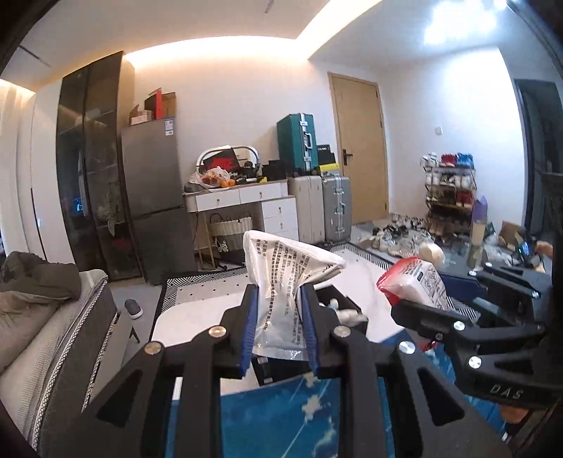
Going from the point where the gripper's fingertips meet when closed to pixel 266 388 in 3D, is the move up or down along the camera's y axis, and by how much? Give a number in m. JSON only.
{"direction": "down", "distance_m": 0.182}

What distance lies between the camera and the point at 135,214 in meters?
1.51

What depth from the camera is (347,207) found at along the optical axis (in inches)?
87.90

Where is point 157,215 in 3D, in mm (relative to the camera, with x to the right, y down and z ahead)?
(-1025, -156, 1595)

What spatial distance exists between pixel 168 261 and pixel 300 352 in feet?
6.27

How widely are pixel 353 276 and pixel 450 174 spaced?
228.1cm

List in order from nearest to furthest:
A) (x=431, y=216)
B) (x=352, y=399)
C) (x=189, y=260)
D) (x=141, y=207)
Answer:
(x=352, y=399), (x=141, y=207), (x=189, y=260), (x=431, y=216)

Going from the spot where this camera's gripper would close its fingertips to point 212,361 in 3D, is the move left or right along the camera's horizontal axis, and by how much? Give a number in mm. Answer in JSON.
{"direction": "left", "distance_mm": 23}

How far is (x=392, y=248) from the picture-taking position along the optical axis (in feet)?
6.25

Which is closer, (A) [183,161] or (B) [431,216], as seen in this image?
(A) [183,161]

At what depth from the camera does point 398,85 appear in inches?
88.85

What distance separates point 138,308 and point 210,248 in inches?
34.64

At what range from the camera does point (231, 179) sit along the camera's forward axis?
74.52 inches

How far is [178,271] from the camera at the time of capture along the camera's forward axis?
1795 mm

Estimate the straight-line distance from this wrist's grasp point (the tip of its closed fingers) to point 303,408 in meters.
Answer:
0.21

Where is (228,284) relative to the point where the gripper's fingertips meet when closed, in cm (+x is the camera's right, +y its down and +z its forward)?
(-41.9, 37.1, 156.0)

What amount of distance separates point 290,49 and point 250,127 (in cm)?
127.6

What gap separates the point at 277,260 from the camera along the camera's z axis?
5.02 inches

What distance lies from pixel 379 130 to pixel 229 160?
7.424ft

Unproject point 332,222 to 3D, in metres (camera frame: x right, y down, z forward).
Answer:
(0.553, -0.125, 2.220)

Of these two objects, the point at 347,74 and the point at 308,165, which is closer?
the point at 308,165

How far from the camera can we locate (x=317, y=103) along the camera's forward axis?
232.4 cm

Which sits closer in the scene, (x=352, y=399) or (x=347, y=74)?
(x=352, y=399)

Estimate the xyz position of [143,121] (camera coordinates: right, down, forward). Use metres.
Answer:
(-1.187, -0.979, 1.415)

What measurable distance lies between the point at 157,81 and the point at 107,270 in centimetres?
206.5

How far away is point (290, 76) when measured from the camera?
2.12m

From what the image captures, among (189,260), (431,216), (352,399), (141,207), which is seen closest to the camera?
(352,399)
